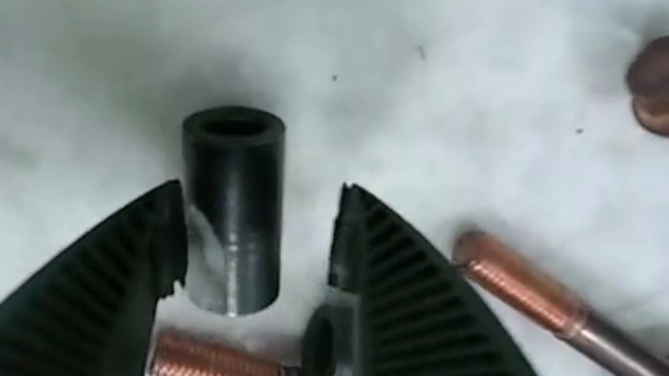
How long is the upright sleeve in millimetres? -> 40 mm
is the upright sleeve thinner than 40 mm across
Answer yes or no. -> yes
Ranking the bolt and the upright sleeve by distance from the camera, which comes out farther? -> the bolt
